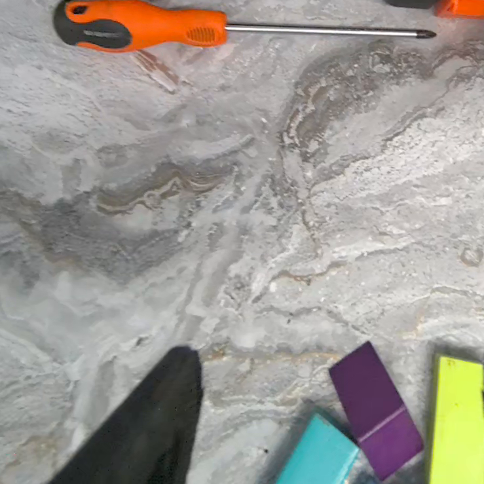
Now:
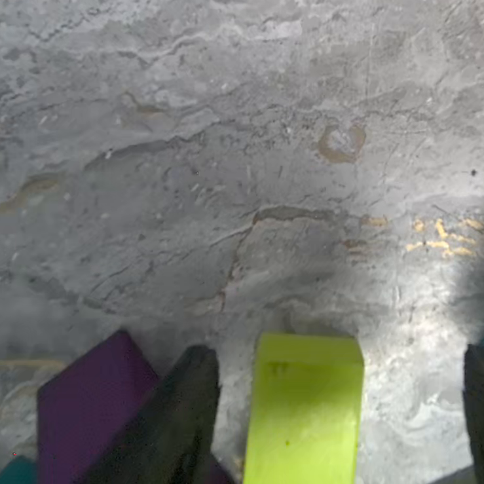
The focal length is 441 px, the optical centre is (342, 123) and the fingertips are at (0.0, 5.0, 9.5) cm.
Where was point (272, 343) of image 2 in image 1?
[442, 356]
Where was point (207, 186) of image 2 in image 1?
[409, 273]
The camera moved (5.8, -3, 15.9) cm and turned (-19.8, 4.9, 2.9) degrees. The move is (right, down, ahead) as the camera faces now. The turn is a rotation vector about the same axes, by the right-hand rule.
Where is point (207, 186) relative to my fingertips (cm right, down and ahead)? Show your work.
Match in image 1: (409, 273)
Lens distortion: small
Without the rotation = (409, 273) rotated by (19.8, -4.9, -2.9) degrees = (371, 112)
Disparity in x = 371 - 207 = 164 px
Pixels from centre = 371 - 342 = 29 px
Depth = (focal length * move right - pixels from centre * move ahead) / disparity = (441 * 5.8 - 29 * 15.9) / 164 = (2557.8 - 461.1) / 164 = 2096.7 / 164 = 12.8 cm
Right of the camera = (x - centre x) * depth / focal length = (207 - 342) * 12.8 / 441 = -3.9 cm
Down from the camera = (y - centre y) * depth / focal length = (186 - 123) * 12.8 / 441 = 1.8 cm
From the fingertips = (right, down, depth) - fingertips = (-3.9, 1.8, 12.8) - (0.0, 5.0, 9.5) = (-3.9, -3.2, 3.3) cm
Would closing now pinch that exact spot? no
